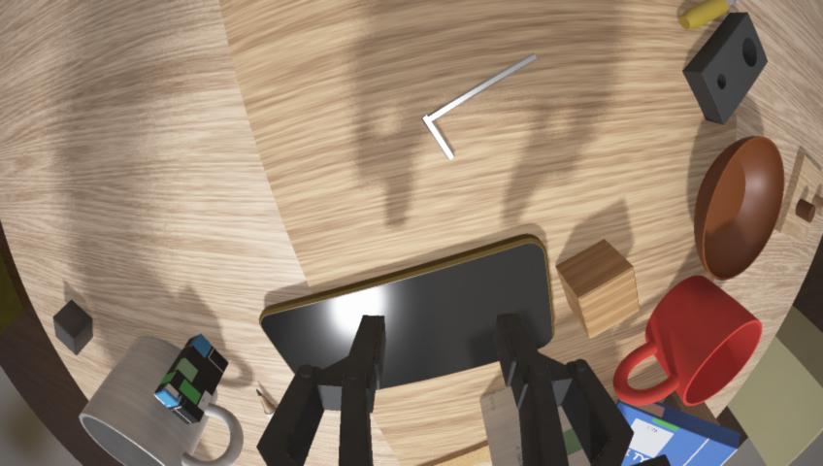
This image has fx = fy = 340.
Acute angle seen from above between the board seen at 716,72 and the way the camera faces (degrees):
45
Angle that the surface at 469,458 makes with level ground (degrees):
1
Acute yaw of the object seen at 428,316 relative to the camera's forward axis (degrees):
74
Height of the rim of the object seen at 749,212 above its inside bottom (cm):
2.4
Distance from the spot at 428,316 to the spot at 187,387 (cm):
15.2
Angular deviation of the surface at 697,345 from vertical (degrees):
2
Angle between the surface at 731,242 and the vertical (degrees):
46
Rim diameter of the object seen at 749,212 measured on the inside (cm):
8.7
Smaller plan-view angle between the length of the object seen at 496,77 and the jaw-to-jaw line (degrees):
33
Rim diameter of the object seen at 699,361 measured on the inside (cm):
6.9
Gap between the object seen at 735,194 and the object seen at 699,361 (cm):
1.2
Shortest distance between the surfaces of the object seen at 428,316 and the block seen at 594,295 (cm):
0.5
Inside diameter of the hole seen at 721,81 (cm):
0.8
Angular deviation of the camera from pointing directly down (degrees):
25
